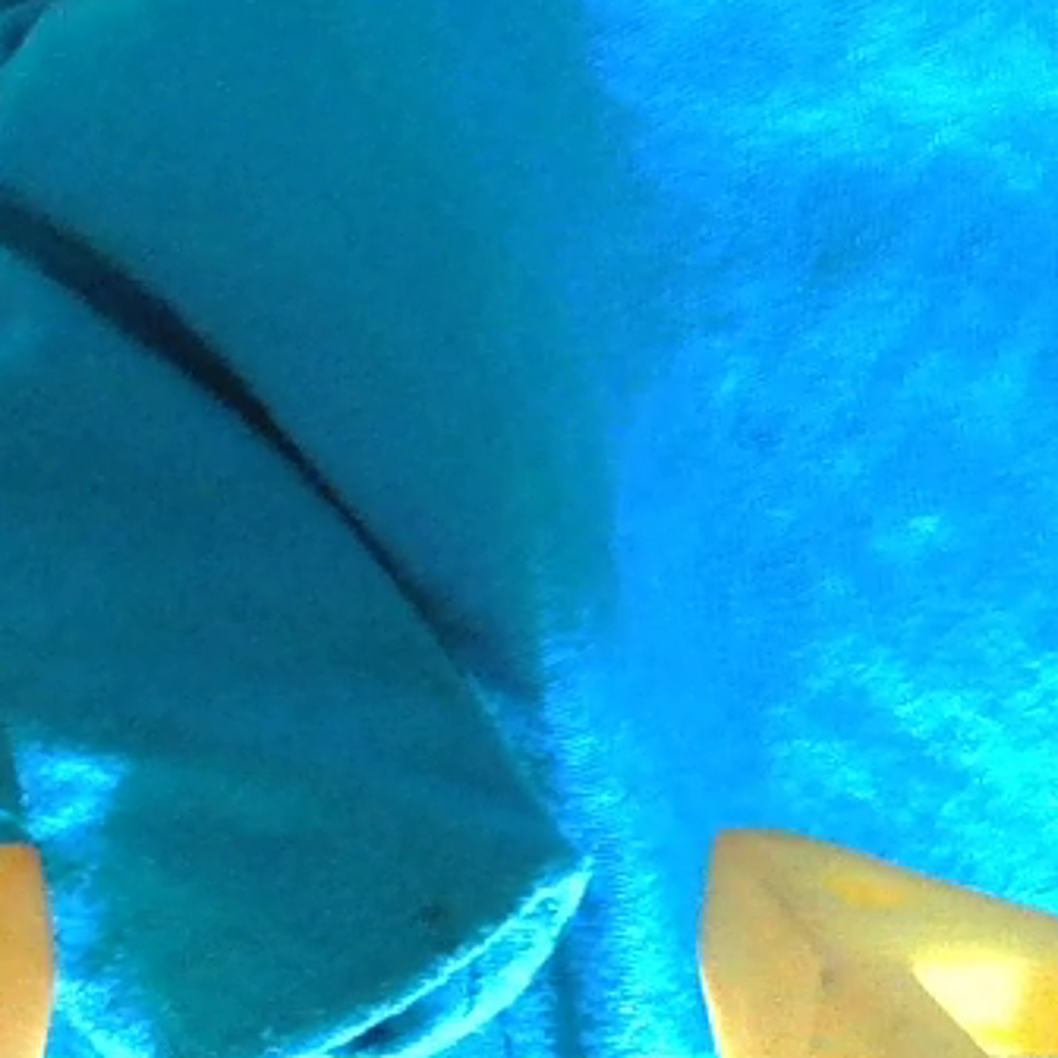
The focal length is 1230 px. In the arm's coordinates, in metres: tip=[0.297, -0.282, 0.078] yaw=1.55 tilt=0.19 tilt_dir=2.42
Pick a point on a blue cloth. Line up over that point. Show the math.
Blue cloth: pixel (555, 291)
Going straight down, the gripper lands at: (370, 867)
Gap right in the image ≈ 0.022 m
Gap up in the image ≈ 0.040 m
Image right, in the arm's axes = (cos(yaw), sin(yaw)) = (cos(1.55), sin(1.55)) = (0.021, 1.000)
Image up, in the arm's axes = (-sin(yaw), cos(yaw)) = (-1.000, 0.021)
Move = gap right × image right + gap up × image up = 0.022 × (0.021, 1.000) + 0.040 × (-1.000, 0.021) = (-0.040, 0.023) m
New position = tip + move = (0.297, -0.282) + (-0.040, 0.023) = (0.257, -0.259) m
Distance to move = √((-0.040)² + 0.023²) = 0.046 m
Lined up already (within 0.02 m)? 0.046 ≥ 0.02, so no
